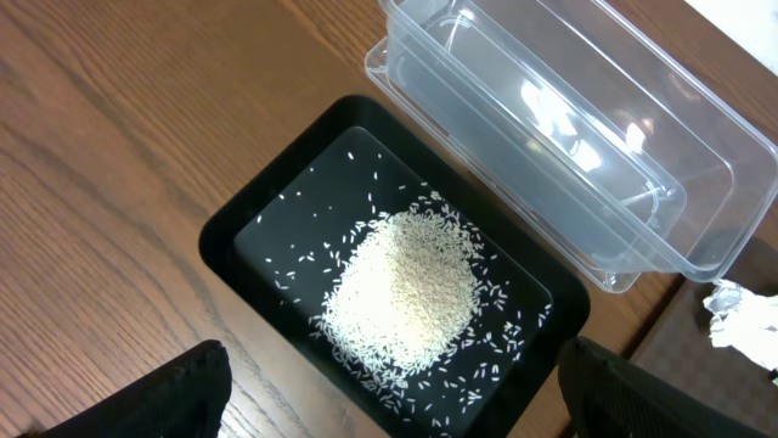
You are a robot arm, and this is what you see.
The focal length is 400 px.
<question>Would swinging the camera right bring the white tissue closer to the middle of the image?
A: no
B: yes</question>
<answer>B</answer>
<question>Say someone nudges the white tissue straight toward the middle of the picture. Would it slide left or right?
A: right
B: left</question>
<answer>B</answer>
